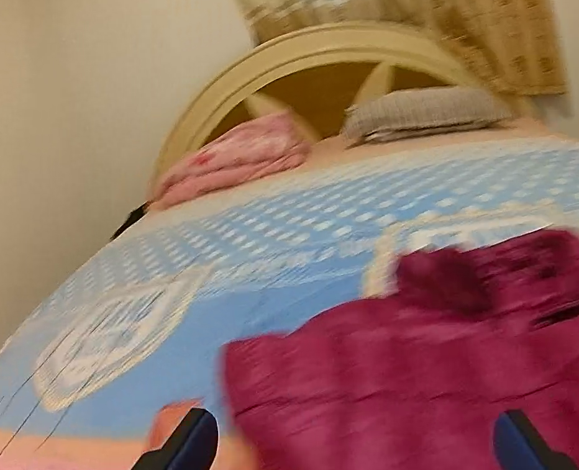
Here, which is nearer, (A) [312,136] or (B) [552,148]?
(B) [552,148]

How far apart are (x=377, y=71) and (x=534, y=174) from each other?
1.04 meters

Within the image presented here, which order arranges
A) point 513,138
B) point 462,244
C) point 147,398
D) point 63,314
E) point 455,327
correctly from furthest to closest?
point 513,138 > point 63,314 > point 462,244 > point 147,398 > point 455,327

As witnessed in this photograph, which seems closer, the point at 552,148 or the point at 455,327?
the point at 455,327

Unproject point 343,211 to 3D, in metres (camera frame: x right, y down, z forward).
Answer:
(0.100, -0.045, 0.724)

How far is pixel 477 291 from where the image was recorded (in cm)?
28.9

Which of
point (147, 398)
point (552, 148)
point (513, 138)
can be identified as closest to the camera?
point (147, 398)

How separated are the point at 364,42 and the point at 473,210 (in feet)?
3.96

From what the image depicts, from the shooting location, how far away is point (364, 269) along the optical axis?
485 mm

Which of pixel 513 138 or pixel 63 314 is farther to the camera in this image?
pixel 513 138

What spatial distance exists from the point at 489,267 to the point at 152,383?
39.6cm

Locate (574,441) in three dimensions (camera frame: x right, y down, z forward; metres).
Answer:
(0.165, 0.116, 0.154)

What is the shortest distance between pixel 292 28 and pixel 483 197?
4.365 feet

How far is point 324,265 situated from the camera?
0.53 m

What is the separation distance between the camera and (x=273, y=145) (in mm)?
1339

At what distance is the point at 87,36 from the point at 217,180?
1379 millimetres

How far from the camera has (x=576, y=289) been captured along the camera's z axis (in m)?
0.25

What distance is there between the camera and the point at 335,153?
53.87 inches

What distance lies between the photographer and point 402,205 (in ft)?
2.19

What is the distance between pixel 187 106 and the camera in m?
1.75

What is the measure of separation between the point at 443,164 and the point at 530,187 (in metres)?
0.29

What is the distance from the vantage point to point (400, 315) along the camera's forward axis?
326 mm

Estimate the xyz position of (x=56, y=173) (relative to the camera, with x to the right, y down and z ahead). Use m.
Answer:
(-1.305, -0.401, 1.852)
